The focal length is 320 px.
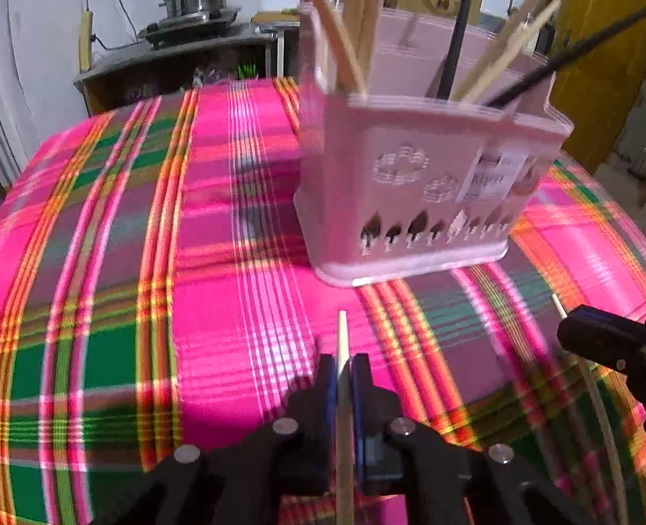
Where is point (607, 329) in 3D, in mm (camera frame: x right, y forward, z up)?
(125, 96, -27)

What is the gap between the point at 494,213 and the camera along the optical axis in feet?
0.568

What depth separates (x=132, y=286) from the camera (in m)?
0.175

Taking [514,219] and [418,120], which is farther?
[514,219]

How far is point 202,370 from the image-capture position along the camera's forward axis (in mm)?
145

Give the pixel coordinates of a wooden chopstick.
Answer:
(344, 468)

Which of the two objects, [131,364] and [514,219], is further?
[514,219]

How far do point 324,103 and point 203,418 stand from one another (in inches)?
5.80

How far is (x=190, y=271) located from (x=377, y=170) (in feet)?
0.410

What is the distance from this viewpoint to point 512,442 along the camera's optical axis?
123mm

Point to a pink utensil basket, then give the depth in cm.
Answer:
[428,174], 13.8 cm

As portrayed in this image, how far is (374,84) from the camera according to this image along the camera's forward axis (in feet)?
0.458

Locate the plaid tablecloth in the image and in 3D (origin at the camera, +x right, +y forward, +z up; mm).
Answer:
(113, 288), at (-136, 173, -14)

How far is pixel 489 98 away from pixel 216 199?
0.659ft

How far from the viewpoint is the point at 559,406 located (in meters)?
0.133

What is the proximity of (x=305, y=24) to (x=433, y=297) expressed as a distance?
0.547 ft

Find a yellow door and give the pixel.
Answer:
(608, 48)

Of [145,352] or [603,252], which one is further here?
[603,252]

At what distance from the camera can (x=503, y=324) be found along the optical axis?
169 mm

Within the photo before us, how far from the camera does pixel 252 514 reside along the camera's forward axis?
0.048 meters

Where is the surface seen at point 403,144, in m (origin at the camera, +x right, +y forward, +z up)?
(0.033, 0.123, 0.049)
